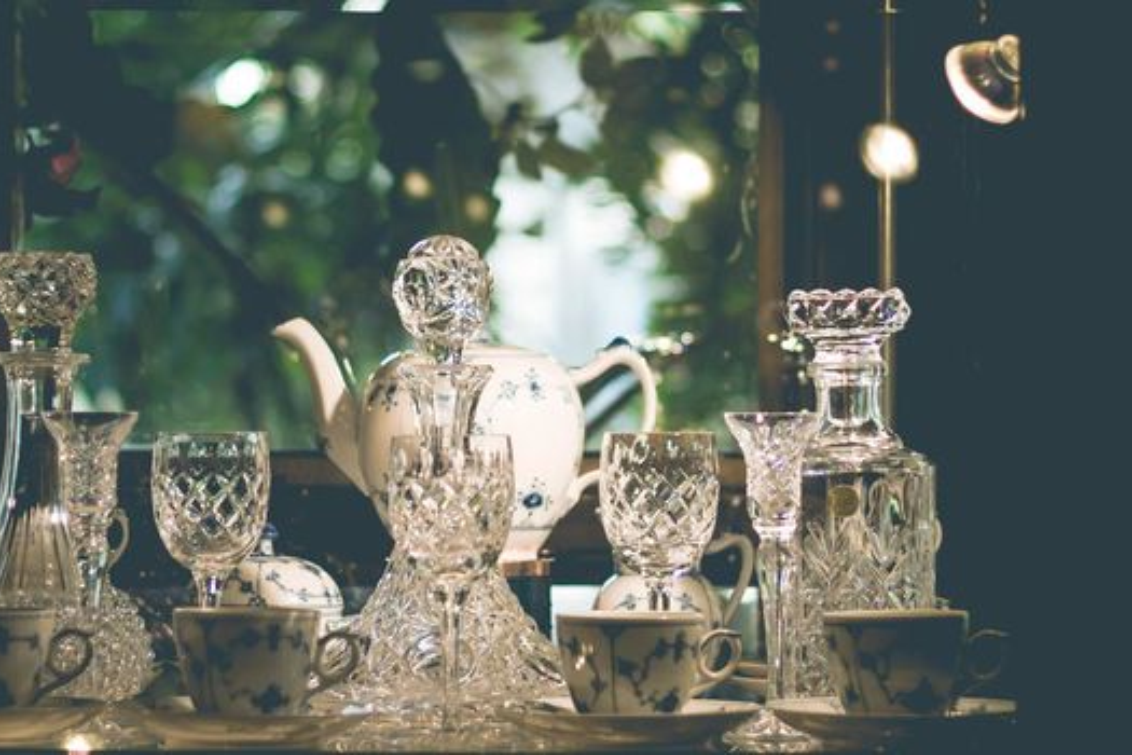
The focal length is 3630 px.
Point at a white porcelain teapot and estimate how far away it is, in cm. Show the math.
Location: (501, 408)
Edges: (315, 404), (652, 426)
Span in pixels = sqrt((652 - 315)^2 + (426 - 404)^2) = 338 px
Real span ≈ 22.9 cm
Distance from the camera = focal length * real span / span in pixels = 3630 * 22.9 / 338 = 245.9 cm
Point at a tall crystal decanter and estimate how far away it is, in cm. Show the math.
Location: (404, 585)
Edges: (438, 236), (464, 702)
Span in pixels = sqrt((464 - 438)^2 + (702 - 236)^2) = 467 px
Real span ≈ 27.9 cm
Distance from the camera = focal length * real span / span in pixels = 3630 * 27.9 / 467 = 216.9 cm
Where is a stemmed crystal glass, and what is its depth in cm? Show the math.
Location: (451, 527)
Edges: (451, 447), (451, 728)
Span in pixels = 728 - 447 = 281 px
Real span ≈ 15.8 cm
Distance from the camera = focal length * real span / span in pixels = 3630 * 15.8 / 281 = 204.1 cm
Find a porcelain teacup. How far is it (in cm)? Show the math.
Location: (641, 659)
Edges: (561, 661), (740, 656)
Span in pixels = sqrt((740 - 561)^2 + (661 - 656)^2) = 179 px
Real span ≈ 9.5 cm
Distance from the camera = focal length * real span / span in pixels = 3630 * 9.5 / 179 = 192.7 cm
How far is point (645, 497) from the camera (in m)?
2.16
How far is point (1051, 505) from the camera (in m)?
2.03
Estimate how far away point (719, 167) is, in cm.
309.4
